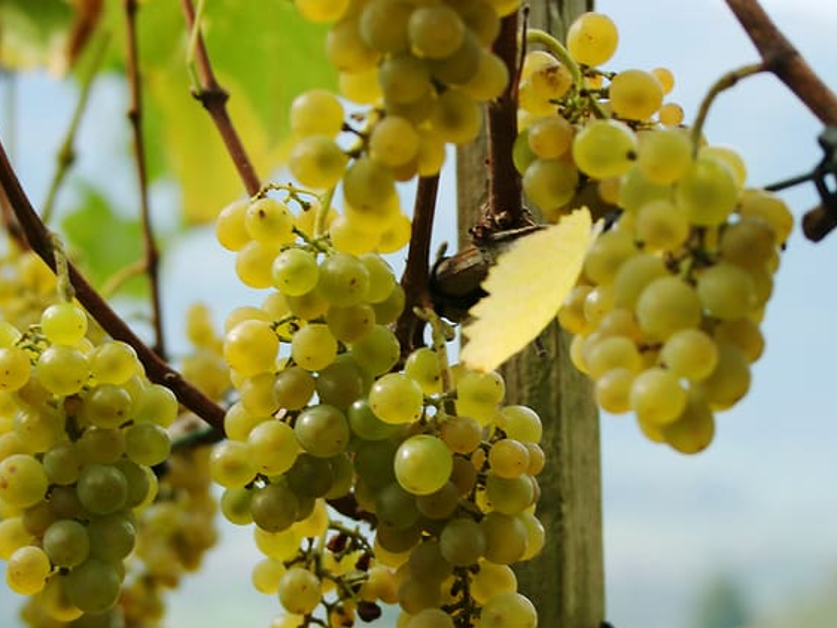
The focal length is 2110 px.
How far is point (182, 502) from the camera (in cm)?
104.5
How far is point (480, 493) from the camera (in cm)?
71.8
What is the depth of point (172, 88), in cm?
130.5
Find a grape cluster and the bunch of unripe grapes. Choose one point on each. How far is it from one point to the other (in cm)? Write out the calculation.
Grape cluster: pixel (66, 453), depth ≈ 76.3 cm
Bunch of unripe grapes: pixel (301, 374), depth ≈ 71.6 cm
Difference across the image ≈ 9.6 cm
Depth difference = 76.3 - 71.6 = 4.7 cm
Distance = √(difference across the image² + depth difference²) = √(9.6² + 4.7²) = 10.7 cm
